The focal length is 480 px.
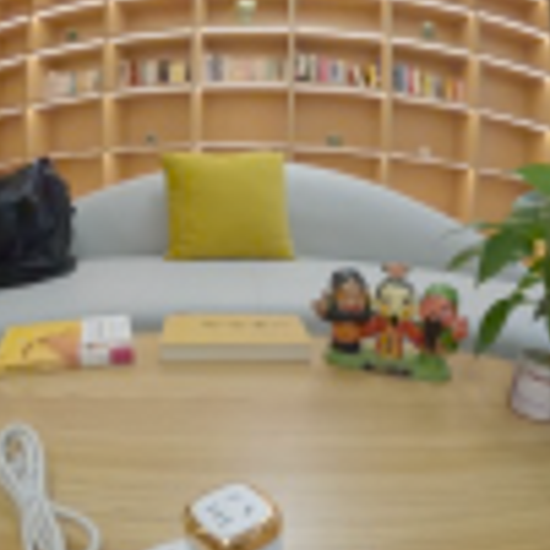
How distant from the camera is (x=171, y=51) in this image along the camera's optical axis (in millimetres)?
2824

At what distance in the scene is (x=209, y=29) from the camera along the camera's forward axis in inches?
102.64

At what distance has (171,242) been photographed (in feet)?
4.869

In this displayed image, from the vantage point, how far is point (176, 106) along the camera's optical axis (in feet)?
9.540

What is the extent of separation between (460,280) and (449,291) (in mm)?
842

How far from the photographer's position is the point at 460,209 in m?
3.023

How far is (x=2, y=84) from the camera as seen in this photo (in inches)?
112.29

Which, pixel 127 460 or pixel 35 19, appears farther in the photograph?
pixel 35 19

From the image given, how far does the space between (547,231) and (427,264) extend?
3.712 feet

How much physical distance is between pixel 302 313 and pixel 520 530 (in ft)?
2.434

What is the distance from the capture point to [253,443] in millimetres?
435

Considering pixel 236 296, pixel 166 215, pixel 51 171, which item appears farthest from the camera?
pixel 166 215

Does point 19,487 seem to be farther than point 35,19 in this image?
No

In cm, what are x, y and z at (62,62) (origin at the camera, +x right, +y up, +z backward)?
(-138.9, 154.8, -280.3)

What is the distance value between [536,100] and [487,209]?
3.049 feet

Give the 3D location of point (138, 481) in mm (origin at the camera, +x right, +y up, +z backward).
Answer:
(-117, -173, -367)

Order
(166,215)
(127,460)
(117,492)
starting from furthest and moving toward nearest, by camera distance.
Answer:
(166,215) → (127,460) → (117,492)

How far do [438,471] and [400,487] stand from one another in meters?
0.049

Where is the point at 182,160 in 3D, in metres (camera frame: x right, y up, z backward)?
(-0.288, 0.377, -1.487)

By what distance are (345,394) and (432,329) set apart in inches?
5.89

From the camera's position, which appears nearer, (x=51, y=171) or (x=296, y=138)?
(x=51, y=171)

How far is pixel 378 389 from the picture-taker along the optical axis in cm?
56.2

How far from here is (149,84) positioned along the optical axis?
2.821 m
